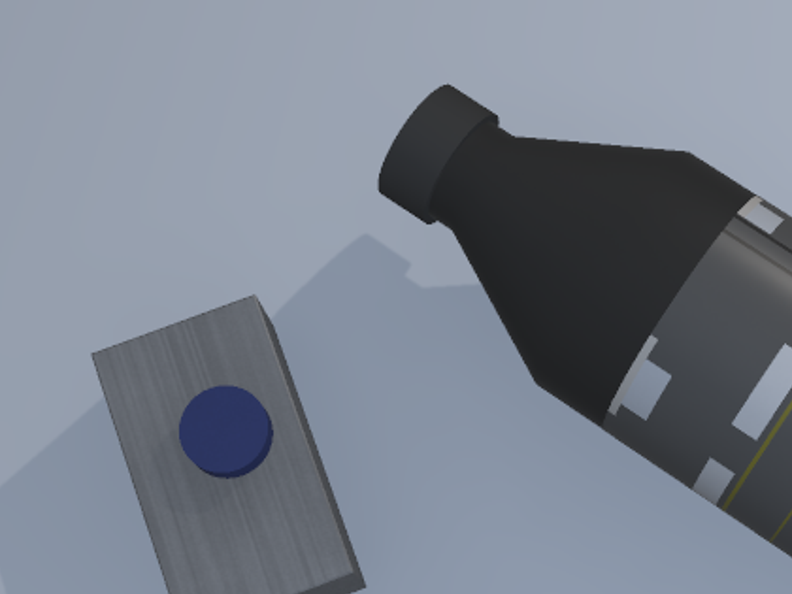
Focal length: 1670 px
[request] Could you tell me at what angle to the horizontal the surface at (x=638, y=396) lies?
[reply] 55°.
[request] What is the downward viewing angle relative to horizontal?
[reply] 72°.
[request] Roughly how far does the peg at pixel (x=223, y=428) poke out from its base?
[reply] 0.3 in.
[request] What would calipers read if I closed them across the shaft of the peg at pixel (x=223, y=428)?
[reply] 0.8 in.
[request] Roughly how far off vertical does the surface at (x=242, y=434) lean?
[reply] 90°.
